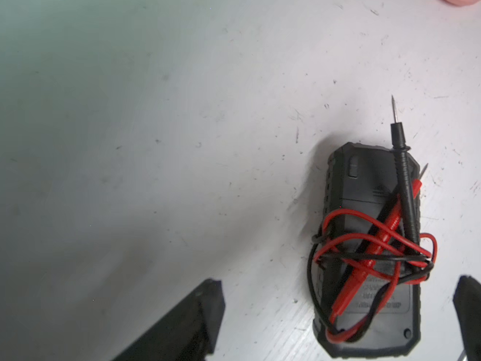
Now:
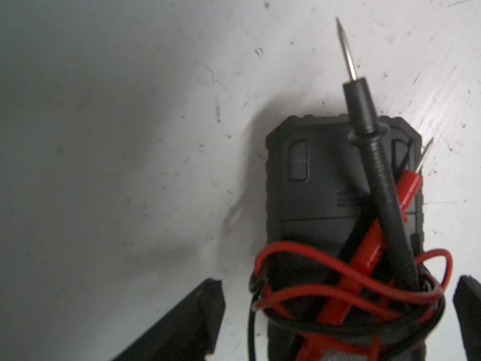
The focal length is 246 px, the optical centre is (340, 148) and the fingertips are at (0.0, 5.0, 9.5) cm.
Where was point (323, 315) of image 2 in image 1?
[366, 253]
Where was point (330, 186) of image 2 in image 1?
[370, 183]
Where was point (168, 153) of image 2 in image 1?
[262, 157]
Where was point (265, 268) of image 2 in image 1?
[329, 226]
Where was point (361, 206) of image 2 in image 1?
[386, 198]
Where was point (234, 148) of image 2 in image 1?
[303, 160]
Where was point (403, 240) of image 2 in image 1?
[413, 216]
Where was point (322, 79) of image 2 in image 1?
[360, 127]
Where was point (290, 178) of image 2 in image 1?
[349, 175]
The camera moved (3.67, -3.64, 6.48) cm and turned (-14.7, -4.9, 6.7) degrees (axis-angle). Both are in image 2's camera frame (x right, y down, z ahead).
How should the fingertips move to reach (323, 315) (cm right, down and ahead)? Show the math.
Same point in image 1: (366, 253)
Lens distortion: small
Corrected for the turn = (366, 253) rotated by (14.7, 4.9, -6.7) degrees = (393, 181)
Disparity in y = 181 - 315 = -134 px
Pixels from centre = 181 - 148 = 33 px
Depth = (focal length · move down - pixels from centre · move ahead) / disparity = (246 · (-3.64) - 33 · 6.48) / (-134) = (-895.44 - 213.84) / (-134) = -1109.28 / (-134) = 8.3 cm
Right of the camera ≈ -0.6 cm
Down from the camera ≈ 5.3 cm
From the fingertips = (right, down, depth) - fingertips = (-0.6, 5.3, 8.3) - (0.0, 5.0, 9.5) = (-0.6, 0.3, -1.2) cm
Between the fingers? yes
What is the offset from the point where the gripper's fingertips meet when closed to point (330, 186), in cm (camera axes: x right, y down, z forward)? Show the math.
Same point in image 1: (370, 183)
Lens distortion: small
Corrected for the turn = (370, 183) rotated by (14.7, 4.9, -6.7) degrees = (392, 115)
Disparity in y = 115 - 186 = -71 px
Pixels from centre = 115 - 148 = -33 px
Depth = (focal length · move down - pixels from centre · move ahead) / disparity = (246 · (-3.64) - (-33) · 6.48) / (-71) = (-895.44 - (-213.84)) / (-71) = -681.6 / (-71) = 9.6 cm
Right of the camera = (x - centre x) · depth / focal length = (330 - 340) · 9.6 / 246 = -0.4 cm
Down from the camera = (y - centre y) · depth / focal length = (186 - 148) · 9.6 / 246 = 1.5 cm
From the fingertips = (right, down, depth) - fingertips = (-0.4, 1.5, 9.6) - (0.0, 5.0, 9.5) = (-0.4, -3.5, 0.1) cm
Between the fingers? no
